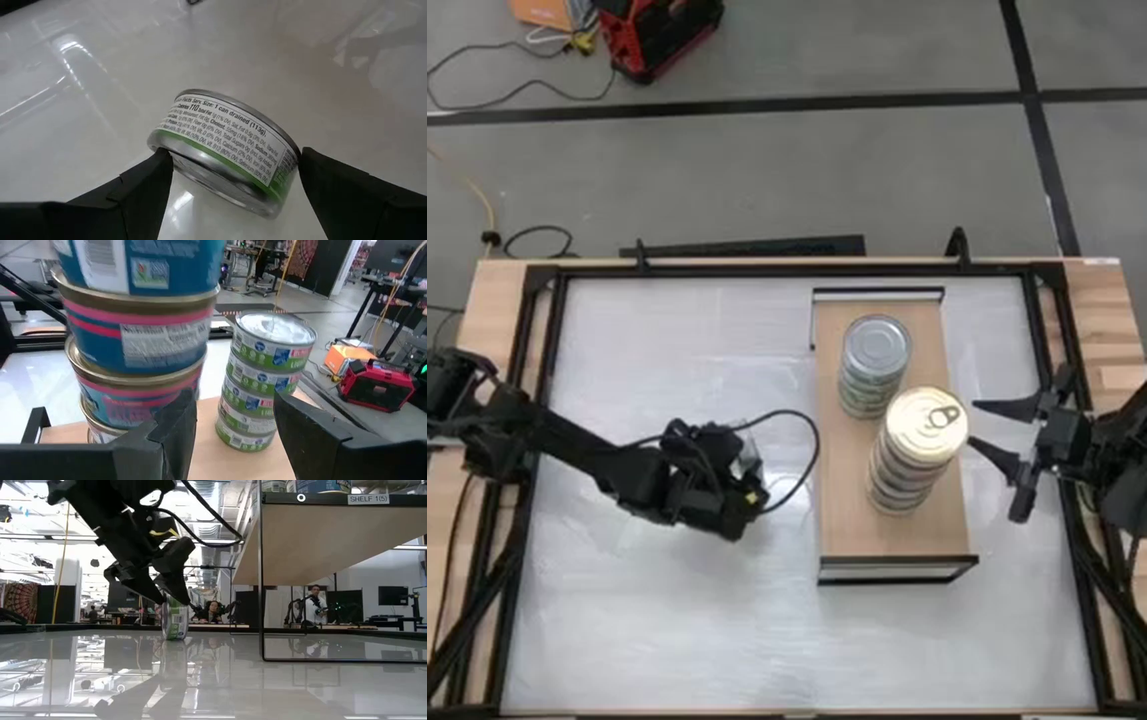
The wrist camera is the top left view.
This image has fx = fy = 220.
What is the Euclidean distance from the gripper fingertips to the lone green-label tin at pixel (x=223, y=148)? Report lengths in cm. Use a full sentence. From the end effector fingertips to the lone green-label tin at pixel (x=223, y=148) it is 2.3 cm.
